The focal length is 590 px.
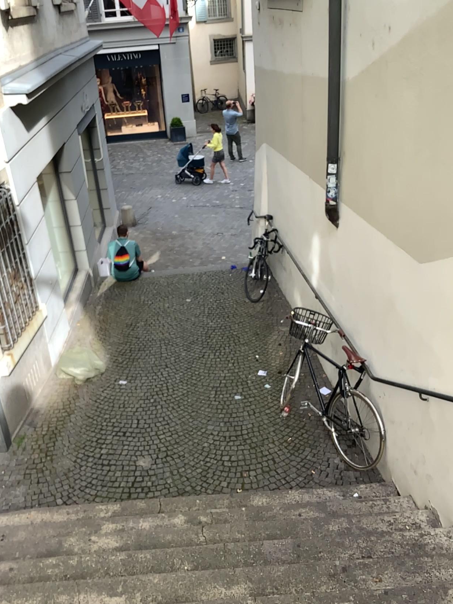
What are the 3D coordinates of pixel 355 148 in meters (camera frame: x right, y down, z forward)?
(1.03, -1.22, 4.71)

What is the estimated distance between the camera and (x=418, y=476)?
3985 mm

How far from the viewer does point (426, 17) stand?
3240 mm

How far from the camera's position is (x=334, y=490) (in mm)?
4506

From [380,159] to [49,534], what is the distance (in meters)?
3.52

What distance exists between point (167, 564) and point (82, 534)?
2.94 feet

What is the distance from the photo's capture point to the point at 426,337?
3.77 meters

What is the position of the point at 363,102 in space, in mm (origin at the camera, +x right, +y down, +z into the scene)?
(1024, -1486, 4415)

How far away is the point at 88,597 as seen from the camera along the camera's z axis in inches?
123

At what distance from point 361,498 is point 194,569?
5.01 feet

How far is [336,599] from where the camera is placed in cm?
284

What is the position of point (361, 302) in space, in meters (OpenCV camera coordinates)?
(1.12, 0.00, 4.90)

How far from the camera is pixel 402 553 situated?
10.9 ft

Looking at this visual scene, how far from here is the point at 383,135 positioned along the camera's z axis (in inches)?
161

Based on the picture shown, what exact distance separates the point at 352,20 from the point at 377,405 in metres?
3.00

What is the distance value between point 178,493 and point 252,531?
1211mm

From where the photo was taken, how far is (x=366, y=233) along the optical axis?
4637 mm
